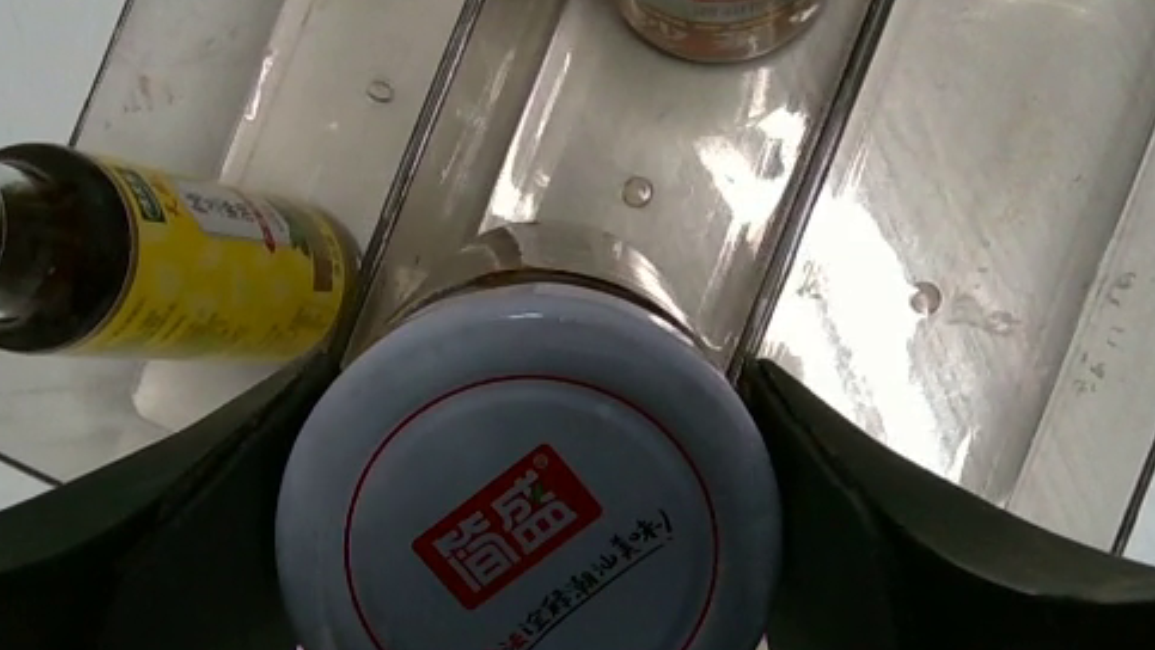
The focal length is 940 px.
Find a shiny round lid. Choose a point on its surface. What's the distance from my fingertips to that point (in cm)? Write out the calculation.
Where the fingertips would meet: pixel (542, 379), depth ≈ 14.9 cm
Shiny round lid: pixel (529, 536), depth ≈ 10.3 cm
Forward = object depth − fingertip depth = 10.3 − 14.9 = -4.6 cm
Right of the fingertips ≈ 0.1 cm
Down from the fingertips ≈ 1.2 cm
Total distance = √(forward² + right² + down²) = √((-4.6)² + 0.1² + 1.2²) = 4.8 cm
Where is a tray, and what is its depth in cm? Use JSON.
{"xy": [967, 206], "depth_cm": 23.9}
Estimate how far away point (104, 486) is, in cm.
9.0
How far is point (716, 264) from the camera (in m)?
0.25
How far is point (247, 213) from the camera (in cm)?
20.2
